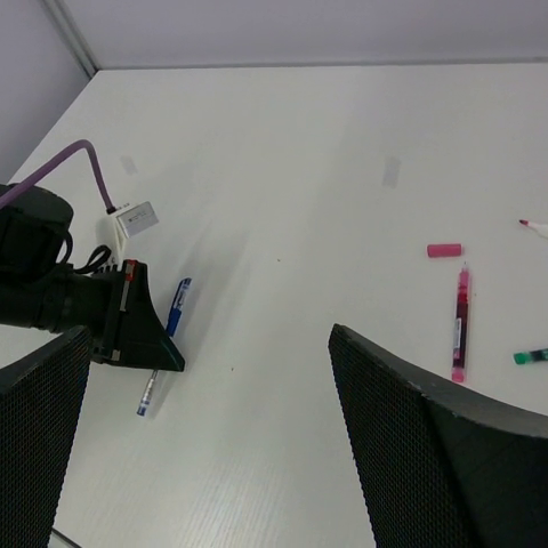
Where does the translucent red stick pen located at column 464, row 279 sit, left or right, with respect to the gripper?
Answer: Right
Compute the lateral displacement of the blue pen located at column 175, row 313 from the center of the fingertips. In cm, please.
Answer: Left 3.9 cm
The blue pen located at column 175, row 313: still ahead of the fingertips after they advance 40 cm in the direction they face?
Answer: No
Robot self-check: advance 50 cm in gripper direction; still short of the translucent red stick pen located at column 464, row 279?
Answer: No
